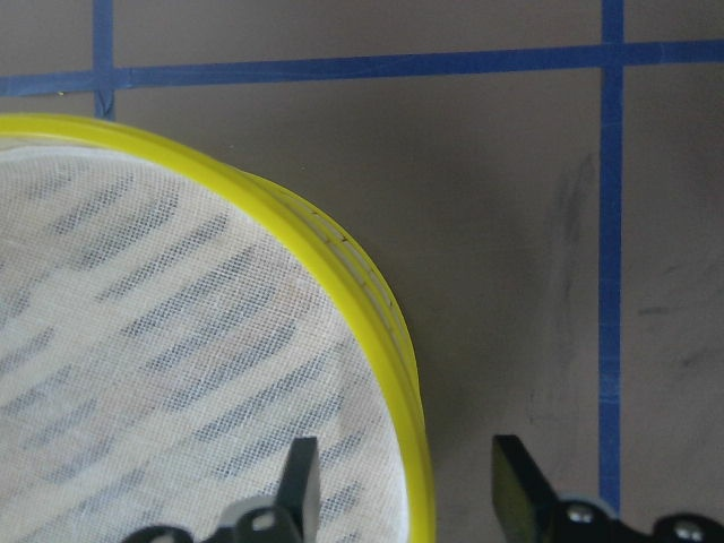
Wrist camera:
1. For this image, determine the depth of the spot at pixel column 187, row 196.
approx. 0.16 m
2. For this image, determine the depth of the spot at pixel column 157, row 440.
approx. 0.17 m
3. For this image, determine the depth of the spot at pixel column 306, row 164.
approx. 0.25 m
